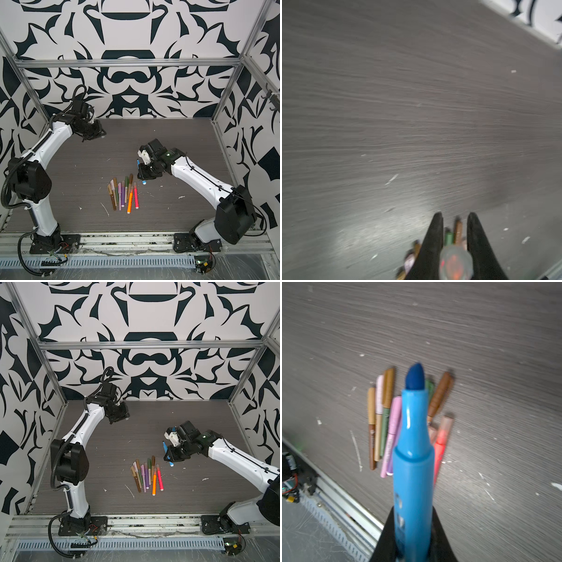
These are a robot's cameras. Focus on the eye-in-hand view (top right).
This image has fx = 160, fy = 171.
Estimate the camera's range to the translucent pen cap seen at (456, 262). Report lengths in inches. 2.6
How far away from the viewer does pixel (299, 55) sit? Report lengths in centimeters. 22.2
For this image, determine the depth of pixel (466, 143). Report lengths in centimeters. 31.9
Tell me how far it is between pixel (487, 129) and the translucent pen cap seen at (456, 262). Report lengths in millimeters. 310
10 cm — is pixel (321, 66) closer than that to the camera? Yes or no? No
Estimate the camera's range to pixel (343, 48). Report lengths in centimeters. 23.5
